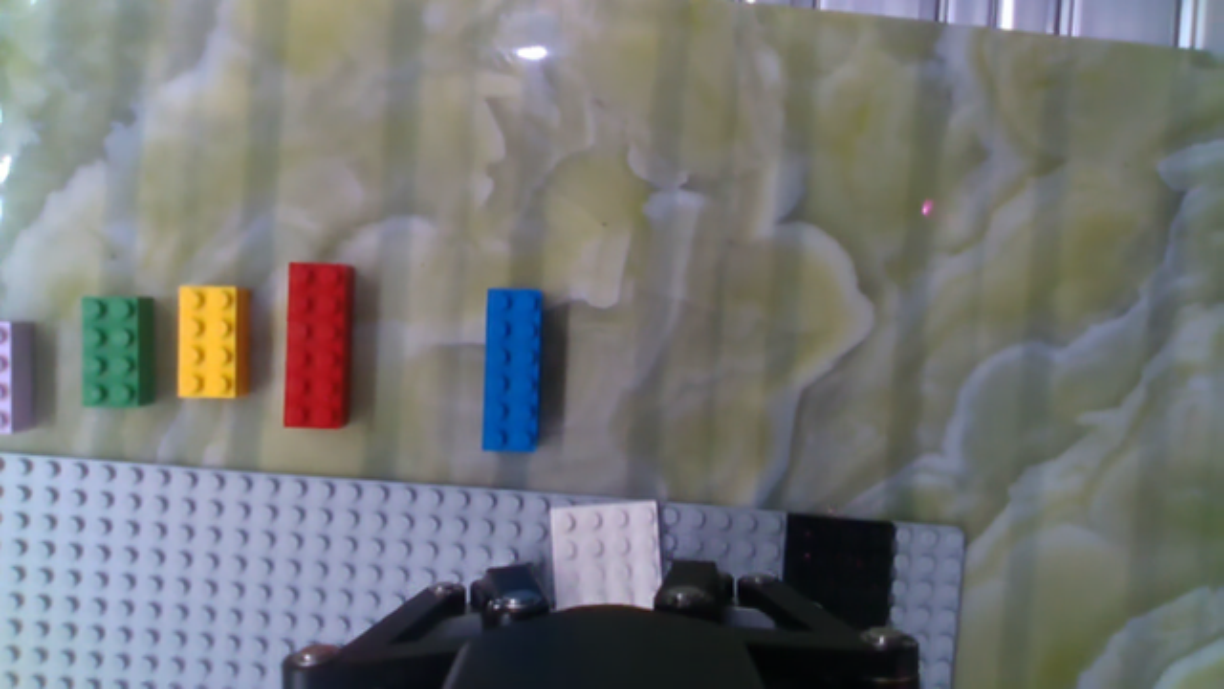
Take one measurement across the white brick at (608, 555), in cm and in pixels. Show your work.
Physical size ≈ 3.1 cm
Opposite edges: (551, 558), (660, 553)
Size in pixels = √((660 - 551)² + (558 - 553)²) = 109 px
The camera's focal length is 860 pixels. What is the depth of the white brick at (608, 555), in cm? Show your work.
Depth = focal length × physical size / size in pixels = 860 × 3.1 / 109 = 24.5 cm
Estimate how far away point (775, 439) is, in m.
0.27
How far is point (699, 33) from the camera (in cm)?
26.2
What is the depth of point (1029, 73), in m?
0.27
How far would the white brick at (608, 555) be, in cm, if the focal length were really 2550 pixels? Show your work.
Depth = focal length × physical size / size in pixels = 2550 × 3.1 / 109 = 72.5 cm
